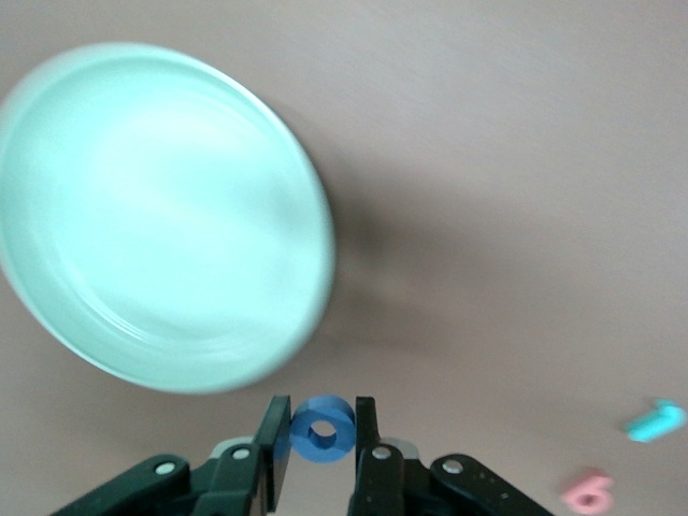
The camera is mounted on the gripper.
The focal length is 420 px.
**Range to point [658, 397]?**
263 millimeters.

**What is the Euclidean distance between point [615, 180] and point [482, 144]?**
75 millimeters.

**So how far away from us is point [417, 49] in this picture?**
215 millimeters.

**Please tell me the depth of point [615, 180] as seen from the camera.**
226 millimeters.

**is the camera less than 400 millimeters away from point [482, 144]
Reply YES or NO.**
YES.

**How far is point [513, 19] from me, looking through this camera?**
207 millimeters.

